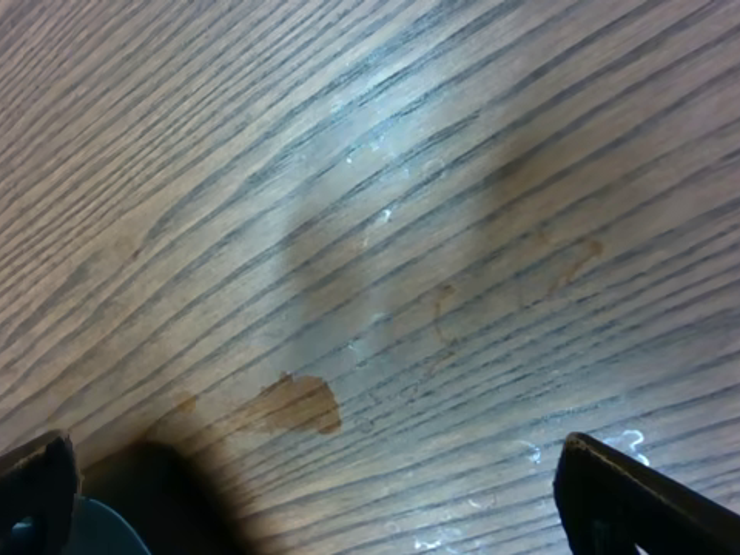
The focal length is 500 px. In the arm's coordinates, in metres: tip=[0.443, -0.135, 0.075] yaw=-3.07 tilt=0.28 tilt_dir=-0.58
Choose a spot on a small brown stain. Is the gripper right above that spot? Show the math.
Small brown stain: at (293, 407)
Where the gripper would land: (369, 318)
Gap right in the picture ≈ -0.027 m
Gap up in the picture ≈ -0.038 m
Picture right, in the arm's axes = (cos(yaw), sin(yaw)) = (cos(-3.07), sin(-3.07)) = (-0.997, -0.072)
Picture up, in the arm's axes = (-sin(yaw), cos(yaw)) = (0.072, -0.997)
Move = gap right * picture right + gap up * picture up = -0.027 * (-0.997, -0.072) + (-0.038) * (0.072, -0.997) = (0.024, 0.040) m
Goal = tip + move = (0.443, -0.135) + (0.024, 0.040) = (0.467, -0.095) m
Distance to move = sqrt(0.024^2 + 0.040^2) = 0.047 m
Lined up (within 0.02 m)? 0.047 >= 0.02, so no
